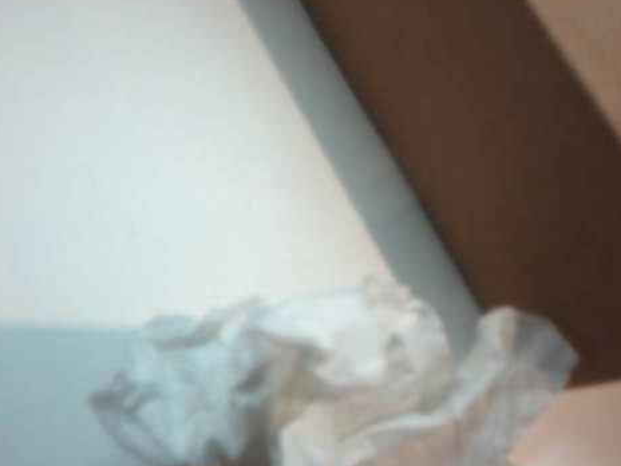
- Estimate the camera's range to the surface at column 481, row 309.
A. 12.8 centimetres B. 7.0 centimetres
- A
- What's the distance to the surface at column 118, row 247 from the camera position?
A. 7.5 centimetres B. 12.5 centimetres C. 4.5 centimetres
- B
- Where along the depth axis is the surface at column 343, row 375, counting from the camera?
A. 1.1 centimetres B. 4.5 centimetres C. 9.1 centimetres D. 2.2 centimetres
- C
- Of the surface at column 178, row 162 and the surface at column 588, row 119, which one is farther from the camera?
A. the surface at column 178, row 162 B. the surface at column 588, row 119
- A
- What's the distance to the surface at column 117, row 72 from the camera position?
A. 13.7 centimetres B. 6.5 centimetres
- A
